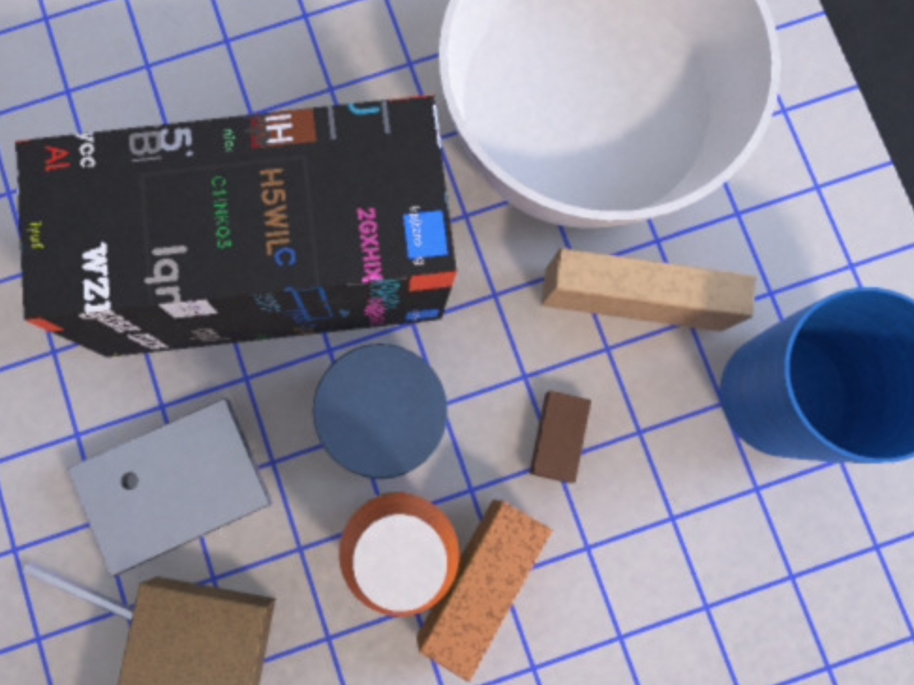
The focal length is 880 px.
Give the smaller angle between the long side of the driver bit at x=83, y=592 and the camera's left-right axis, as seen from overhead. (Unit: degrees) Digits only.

22

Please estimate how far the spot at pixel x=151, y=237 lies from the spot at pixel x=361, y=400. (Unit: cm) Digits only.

10.9

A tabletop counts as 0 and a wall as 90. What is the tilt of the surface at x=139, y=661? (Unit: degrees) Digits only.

0

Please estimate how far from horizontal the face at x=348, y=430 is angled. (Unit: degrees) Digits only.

0

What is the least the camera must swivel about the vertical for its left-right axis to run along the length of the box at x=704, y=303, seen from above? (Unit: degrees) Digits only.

8

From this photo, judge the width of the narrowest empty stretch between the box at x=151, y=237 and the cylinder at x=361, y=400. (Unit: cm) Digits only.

1.5

